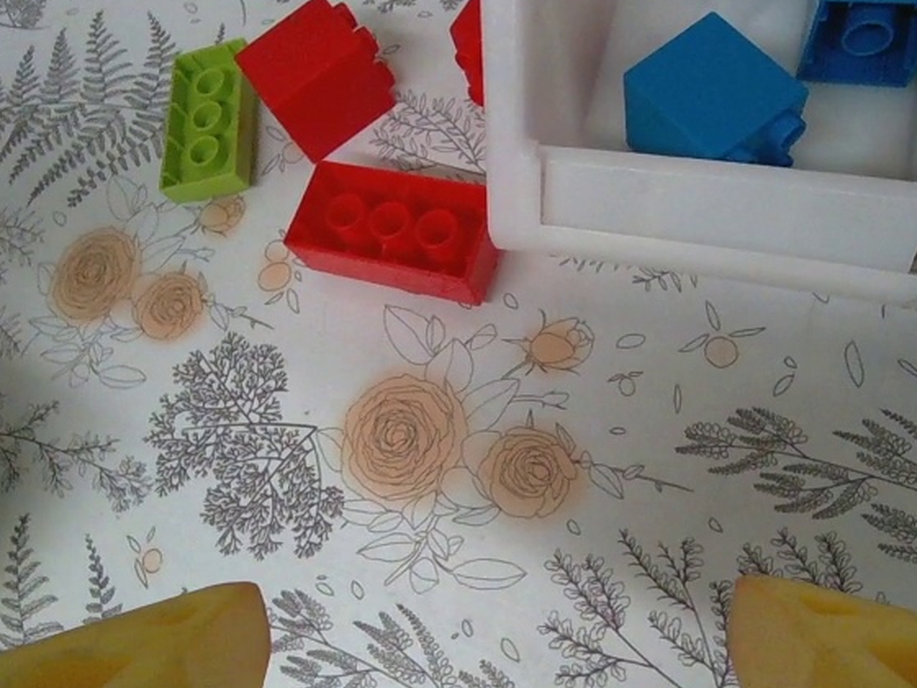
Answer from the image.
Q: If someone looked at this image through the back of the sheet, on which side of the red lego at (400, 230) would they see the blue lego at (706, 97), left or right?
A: left
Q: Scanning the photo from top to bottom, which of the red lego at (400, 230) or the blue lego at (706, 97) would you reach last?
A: the red lego
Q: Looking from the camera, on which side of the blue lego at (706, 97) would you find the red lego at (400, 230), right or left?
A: left
